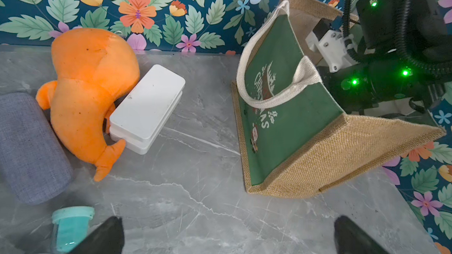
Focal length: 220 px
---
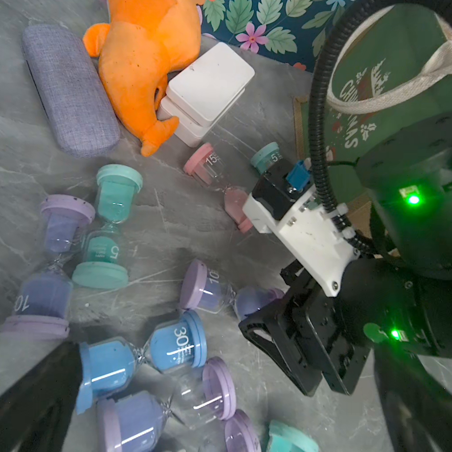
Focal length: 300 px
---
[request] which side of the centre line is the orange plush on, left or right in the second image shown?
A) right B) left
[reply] B
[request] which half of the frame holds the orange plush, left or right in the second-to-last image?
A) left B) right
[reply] A
